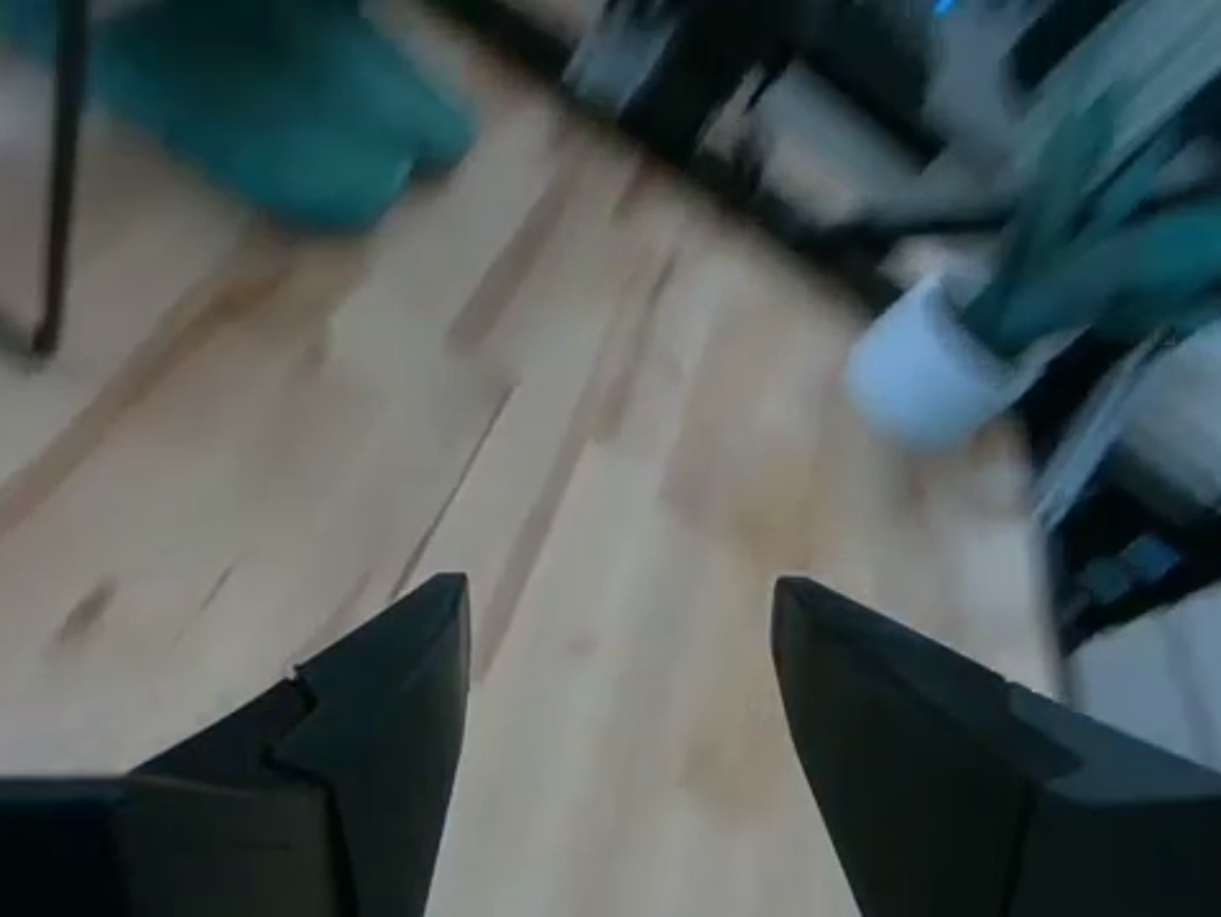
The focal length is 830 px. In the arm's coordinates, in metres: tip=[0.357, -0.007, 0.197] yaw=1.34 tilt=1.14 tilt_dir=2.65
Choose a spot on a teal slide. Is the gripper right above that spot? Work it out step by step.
Teal slide: pixel (266, 85)
Where the gripper would land: below the picture
Error right in the picture ~ -0.091 m
Error up in the picture ~ 0.357 m
Picture right, in the arm's axes = (cos(yaw), sin(yaw)) = (cos(1.34), sin(1.34)) = (0.229, 0.973)
Picture up, in the arm's axes = (-sin(yaw), cos(yaw)) = (-0.973, 0.229)
Move = error right * picture right + error up * picture up = -0.091 * (0.229, 0.973) + 0.357 * (-0.973, 0.229) = (-0.368, -0.007) m
New position = tip + move = (0.357, -0.007) + (-0.368, -0.007) = (-0.011, -0.014) m
Length of the move = sqrt((-0.368)**2 + (-0.007)**2) = 0.368 m
Lined up (within 0.02 m)? 0.368 >= 0.02, so no
